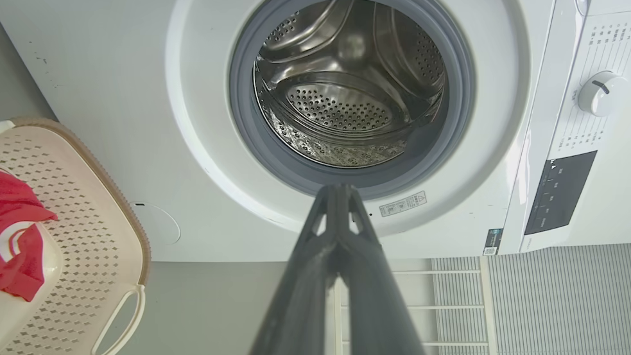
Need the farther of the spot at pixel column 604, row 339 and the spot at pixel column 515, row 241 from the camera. It's the spot at pixel column 604, row 339.
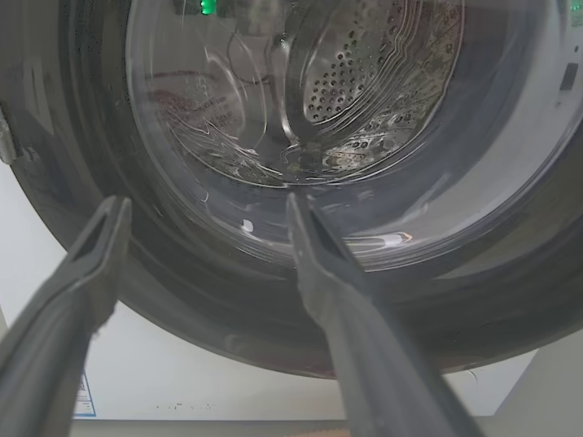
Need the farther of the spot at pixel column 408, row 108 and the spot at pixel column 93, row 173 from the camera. It's the spot at pixel column 408, row 108.
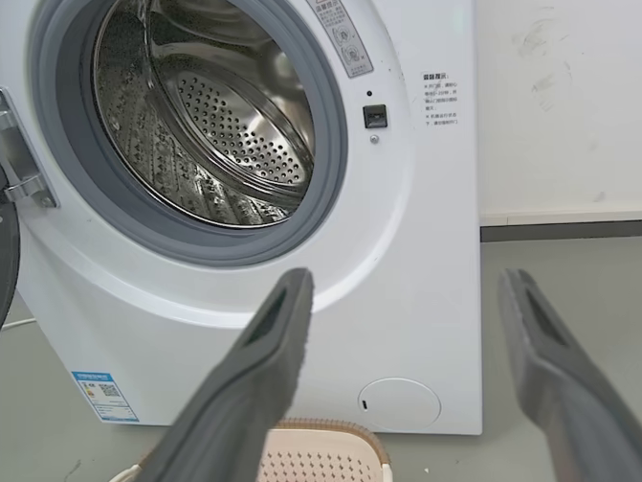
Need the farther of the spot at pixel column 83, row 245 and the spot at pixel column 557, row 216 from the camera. It's the spot at pixel column 557, row 216.
